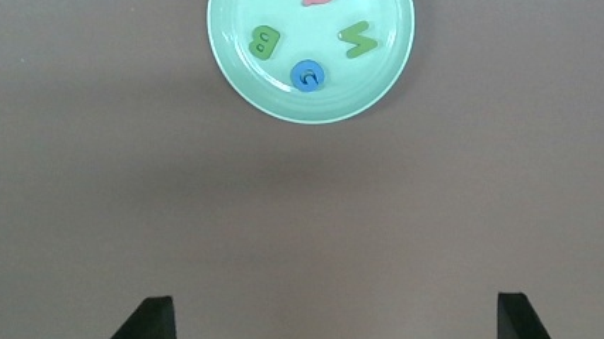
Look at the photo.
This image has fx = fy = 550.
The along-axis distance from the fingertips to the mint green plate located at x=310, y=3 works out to 0.39 m.
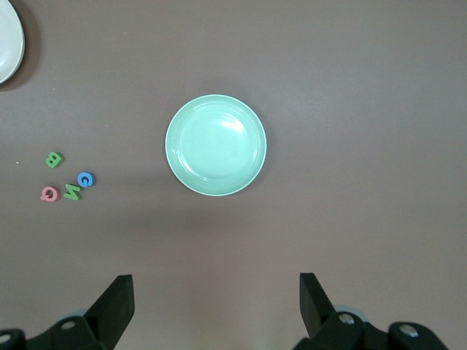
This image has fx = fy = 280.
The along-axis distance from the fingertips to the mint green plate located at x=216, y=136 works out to 0.42 m.
